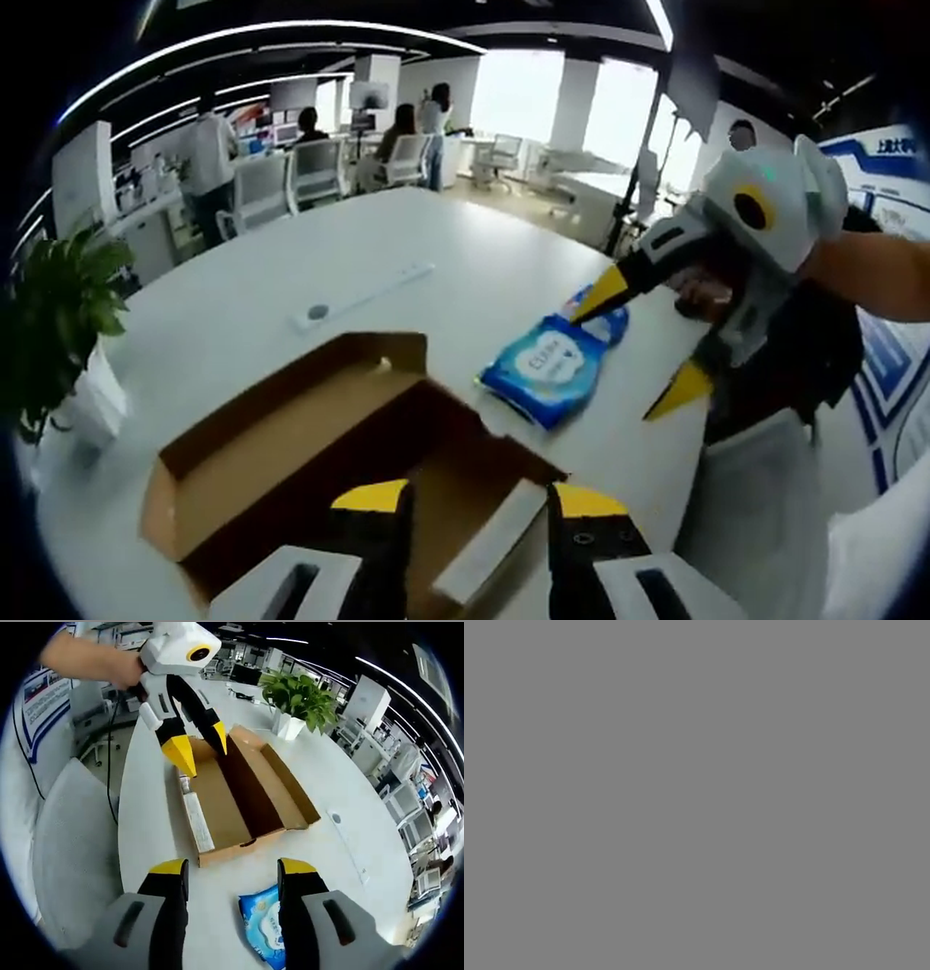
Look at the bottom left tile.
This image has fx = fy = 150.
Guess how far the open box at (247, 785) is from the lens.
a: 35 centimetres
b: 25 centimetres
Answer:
a: 35 centimetres
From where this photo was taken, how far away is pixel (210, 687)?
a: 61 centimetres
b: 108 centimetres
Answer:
b: 108 centimetres
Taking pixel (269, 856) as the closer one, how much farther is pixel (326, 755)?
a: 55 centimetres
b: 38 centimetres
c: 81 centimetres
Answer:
b: 38 centimetres
